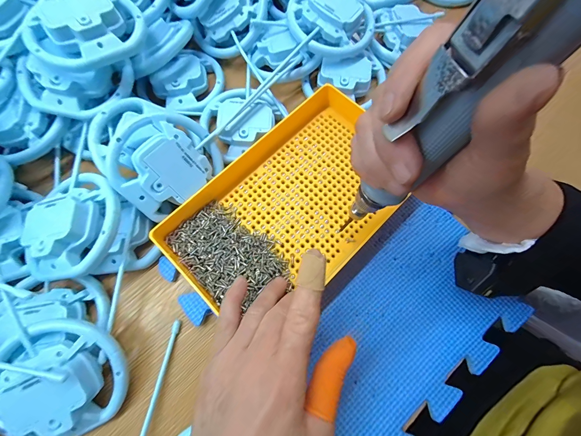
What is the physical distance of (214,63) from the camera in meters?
0.35

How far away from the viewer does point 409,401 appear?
0.793 feet

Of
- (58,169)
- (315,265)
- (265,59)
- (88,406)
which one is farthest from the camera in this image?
(265,59)

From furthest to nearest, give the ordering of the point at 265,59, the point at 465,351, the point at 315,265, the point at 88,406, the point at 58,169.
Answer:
the point at 265,59 > the point at 58,169 > the point at 465,351 > the point at 88,406 > the point at 315,265

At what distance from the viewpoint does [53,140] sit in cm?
29.7

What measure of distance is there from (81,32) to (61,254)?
7.72 inches

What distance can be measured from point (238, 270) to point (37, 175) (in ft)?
0.88

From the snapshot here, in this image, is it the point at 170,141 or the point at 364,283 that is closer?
the point at 170,141

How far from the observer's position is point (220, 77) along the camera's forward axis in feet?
1.13

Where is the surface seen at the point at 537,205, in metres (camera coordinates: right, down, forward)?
(0.157, -0.008, 0.173)

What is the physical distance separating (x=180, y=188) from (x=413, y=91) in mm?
214

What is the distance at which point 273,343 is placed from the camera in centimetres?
16.9

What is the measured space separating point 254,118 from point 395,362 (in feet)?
0.93

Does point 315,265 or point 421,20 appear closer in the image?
point 315,265

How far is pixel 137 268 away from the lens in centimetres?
27.3

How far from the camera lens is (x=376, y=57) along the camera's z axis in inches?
14.06

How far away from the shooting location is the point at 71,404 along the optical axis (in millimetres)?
213

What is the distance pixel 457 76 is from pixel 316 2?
284mm

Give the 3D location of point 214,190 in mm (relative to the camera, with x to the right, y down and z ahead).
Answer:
(-80, -29, 290)

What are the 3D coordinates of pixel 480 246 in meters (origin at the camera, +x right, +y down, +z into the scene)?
(0.156, 0.023, 0.224)

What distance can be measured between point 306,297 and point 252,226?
0.13 m

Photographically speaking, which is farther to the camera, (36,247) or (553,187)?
(36,247)

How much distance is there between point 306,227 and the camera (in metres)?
0.28
